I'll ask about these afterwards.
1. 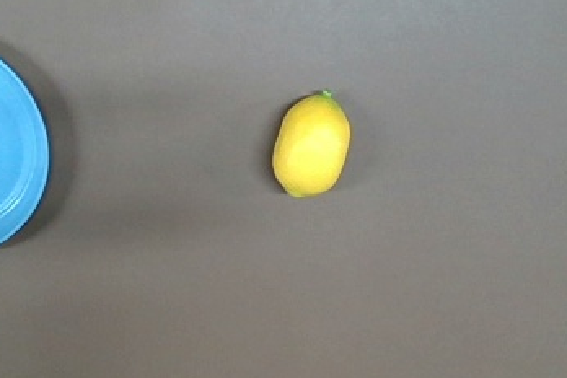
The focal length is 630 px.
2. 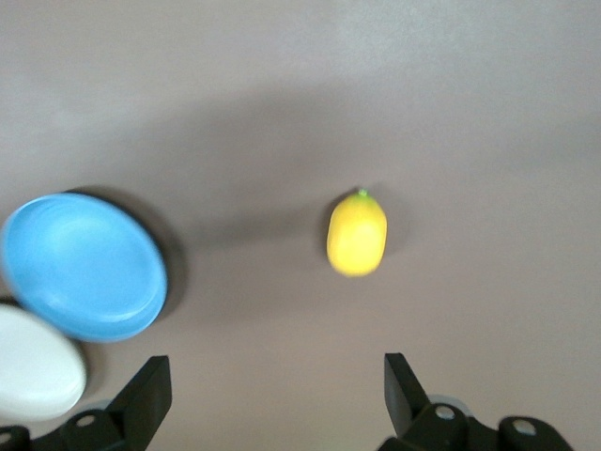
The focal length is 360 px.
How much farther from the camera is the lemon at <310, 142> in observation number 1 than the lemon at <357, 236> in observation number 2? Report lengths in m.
0.156
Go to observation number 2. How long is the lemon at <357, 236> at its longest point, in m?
0.087
